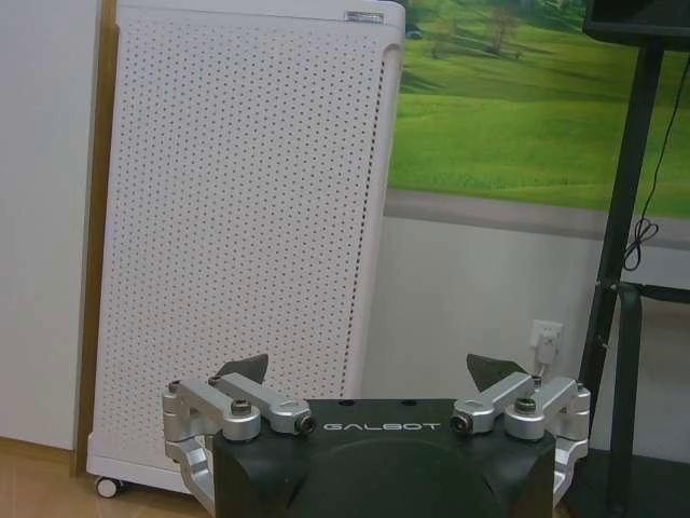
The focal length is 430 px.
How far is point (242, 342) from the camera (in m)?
0.84
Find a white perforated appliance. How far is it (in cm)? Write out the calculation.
Pixel: (252, 124)
Endpoints: (105, 234), (375, 252)
Size in the image = sqrt((375 - 105)**2 + (252 - 234)**2) = 271 px
True size ~ 54.9 cm
Depth = focal length * true size / size in the image = 430 * 54.9 / 271 = 87.1 cm
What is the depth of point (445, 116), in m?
1.25
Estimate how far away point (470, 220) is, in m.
1.26
